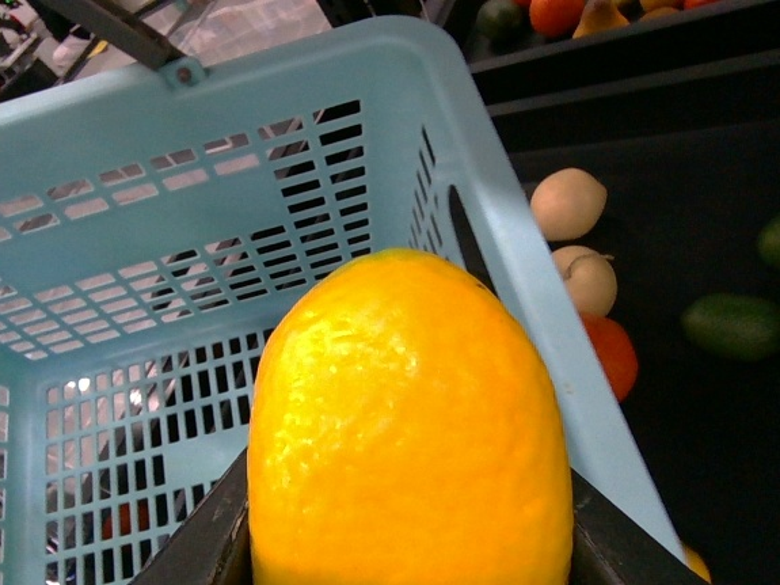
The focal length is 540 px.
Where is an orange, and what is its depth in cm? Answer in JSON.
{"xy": [407, 467], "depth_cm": 6.5}
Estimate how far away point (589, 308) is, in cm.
50.7
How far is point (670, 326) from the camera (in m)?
0.513
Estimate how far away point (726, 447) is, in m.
0.441
